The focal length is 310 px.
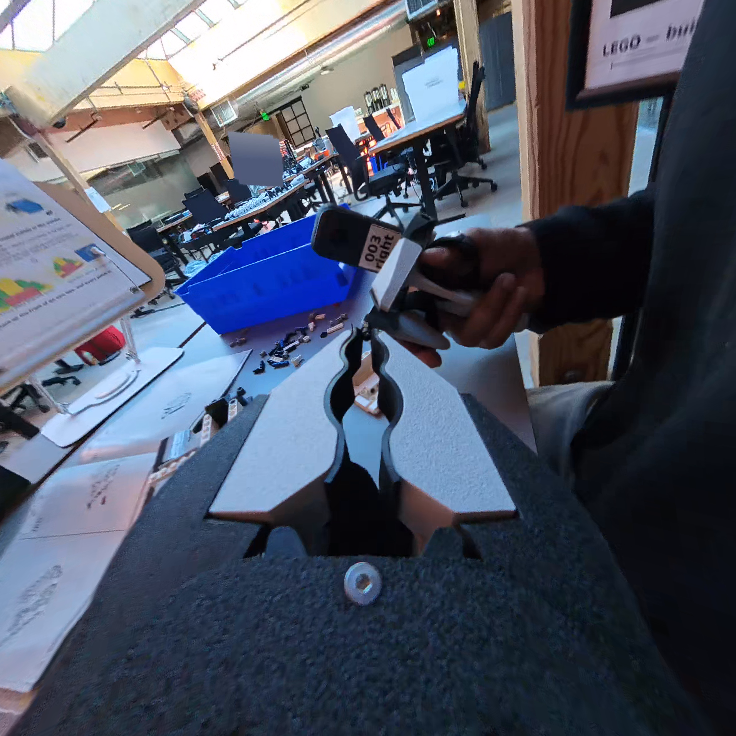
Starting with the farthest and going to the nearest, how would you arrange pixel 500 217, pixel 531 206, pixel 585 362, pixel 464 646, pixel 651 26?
pixel 500 217, pixel 585 362, pixel 531 206, pixel 651 26, pixel 464 646

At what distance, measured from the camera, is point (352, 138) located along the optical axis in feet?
15.84

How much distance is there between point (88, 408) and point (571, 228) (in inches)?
28.57

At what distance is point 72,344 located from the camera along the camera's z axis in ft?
1.42

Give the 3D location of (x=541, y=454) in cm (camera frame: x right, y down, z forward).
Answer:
(20.4, 10.0, 36.3)

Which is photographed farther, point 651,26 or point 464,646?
point 651,26

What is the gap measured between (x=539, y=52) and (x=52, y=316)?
87.3cm

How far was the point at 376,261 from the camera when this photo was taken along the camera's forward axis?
293mm

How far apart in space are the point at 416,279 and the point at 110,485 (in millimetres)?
359

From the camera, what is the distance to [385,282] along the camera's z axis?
16.5 centimetres

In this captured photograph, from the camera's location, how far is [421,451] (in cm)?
7.8

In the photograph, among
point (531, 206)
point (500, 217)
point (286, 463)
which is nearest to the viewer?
point (286, 463)

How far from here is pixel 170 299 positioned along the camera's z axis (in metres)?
4.63

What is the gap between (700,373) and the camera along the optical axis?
154mm

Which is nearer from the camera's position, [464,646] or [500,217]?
[464,646]

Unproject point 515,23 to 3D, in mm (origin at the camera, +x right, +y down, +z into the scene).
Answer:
(282, -659, 589)

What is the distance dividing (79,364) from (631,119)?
4.85 m

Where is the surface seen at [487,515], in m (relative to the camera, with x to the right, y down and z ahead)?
(0.025, 0.030, 0.064)

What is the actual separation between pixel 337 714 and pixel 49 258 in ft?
2.15

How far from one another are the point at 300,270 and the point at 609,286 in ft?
1.24

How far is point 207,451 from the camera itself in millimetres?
78

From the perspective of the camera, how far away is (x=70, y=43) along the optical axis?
4.33m
